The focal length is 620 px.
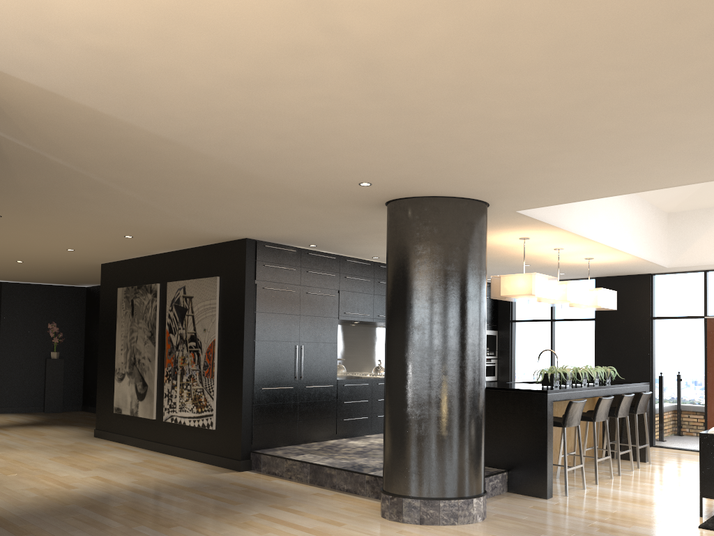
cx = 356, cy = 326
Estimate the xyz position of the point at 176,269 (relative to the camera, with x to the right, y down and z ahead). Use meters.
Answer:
(-2.43, -0.78, 8.27)

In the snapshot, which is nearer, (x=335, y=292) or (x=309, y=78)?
(x=309, y=78)

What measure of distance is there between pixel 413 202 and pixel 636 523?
3.33 m

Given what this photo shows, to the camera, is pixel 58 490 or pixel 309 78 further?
pixel 58 490

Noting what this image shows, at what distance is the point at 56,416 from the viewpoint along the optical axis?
12.4m

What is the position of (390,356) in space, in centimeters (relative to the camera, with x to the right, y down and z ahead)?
(28, 26, 529)

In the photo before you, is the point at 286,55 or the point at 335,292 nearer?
the point at 286,55

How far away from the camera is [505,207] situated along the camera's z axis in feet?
18.2

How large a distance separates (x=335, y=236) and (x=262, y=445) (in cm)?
264

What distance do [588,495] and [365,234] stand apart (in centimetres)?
363

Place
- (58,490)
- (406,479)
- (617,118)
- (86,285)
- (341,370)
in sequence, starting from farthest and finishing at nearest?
(86,285) > (341,370) > (58,490) > (406,479) > (617,118)

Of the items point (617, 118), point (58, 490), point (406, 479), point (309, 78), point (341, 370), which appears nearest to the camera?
point (309, 78)

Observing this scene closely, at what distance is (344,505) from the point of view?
567cm

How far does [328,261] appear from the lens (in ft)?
27.0

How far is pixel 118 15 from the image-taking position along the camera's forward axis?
244 centimetres

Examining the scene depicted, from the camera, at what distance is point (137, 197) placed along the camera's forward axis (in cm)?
542

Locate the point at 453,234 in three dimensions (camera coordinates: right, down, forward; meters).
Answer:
(0.81, -0.78, 5.18)

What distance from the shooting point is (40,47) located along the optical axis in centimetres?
272

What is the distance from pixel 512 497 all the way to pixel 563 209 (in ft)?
9.87

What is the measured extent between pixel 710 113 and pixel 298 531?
3.94m

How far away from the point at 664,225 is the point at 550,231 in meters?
3.52

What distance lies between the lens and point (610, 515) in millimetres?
5495

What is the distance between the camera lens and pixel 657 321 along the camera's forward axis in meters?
9.76
